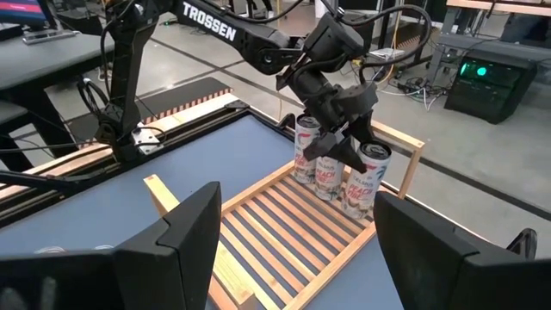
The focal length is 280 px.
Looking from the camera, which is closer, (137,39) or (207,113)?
(137,39)

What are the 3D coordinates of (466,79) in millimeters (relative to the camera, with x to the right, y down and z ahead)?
(1581, -651, 2345)

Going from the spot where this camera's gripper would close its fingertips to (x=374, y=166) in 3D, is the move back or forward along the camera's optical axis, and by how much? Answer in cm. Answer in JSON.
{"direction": "forward", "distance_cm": 36.0}

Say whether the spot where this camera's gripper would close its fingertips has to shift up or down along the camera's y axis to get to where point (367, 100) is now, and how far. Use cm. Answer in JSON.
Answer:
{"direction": "up", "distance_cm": 10.5}

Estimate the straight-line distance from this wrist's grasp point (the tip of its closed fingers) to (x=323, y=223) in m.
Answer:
0.470

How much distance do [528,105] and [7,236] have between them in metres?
3.461

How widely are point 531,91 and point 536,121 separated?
1.962 feet

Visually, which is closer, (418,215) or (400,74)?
(418,215)

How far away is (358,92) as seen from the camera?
43.1 cm

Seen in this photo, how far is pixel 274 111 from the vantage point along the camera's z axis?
8.409 ft

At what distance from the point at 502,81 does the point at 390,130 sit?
2.321 m

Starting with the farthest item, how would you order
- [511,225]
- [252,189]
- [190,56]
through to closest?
1. [190,56]
2. [511,225]
3. [252,189]

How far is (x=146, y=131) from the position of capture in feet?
2.513

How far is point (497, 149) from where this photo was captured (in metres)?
2.041

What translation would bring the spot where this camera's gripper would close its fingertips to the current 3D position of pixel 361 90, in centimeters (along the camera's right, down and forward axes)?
(11.6, -12.1, 32.5)

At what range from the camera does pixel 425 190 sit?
5.678ft

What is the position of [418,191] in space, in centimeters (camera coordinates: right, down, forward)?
(86.2, 21.9, 172.5)

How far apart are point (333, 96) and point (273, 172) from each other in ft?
0.852

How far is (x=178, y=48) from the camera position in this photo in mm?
3930

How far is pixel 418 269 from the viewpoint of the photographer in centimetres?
7.9

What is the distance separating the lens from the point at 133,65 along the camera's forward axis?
1.787ft

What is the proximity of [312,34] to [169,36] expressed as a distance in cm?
463.4

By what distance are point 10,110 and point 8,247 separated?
50.0cm

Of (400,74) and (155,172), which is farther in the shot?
(400,74)

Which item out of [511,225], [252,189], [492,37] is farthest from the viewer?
[492,37]

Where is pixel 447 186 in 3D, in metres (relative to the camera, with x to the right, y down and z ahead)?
(1.059, 0.191, 1.754)

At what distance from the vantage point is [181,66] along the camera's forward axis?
340.3cm
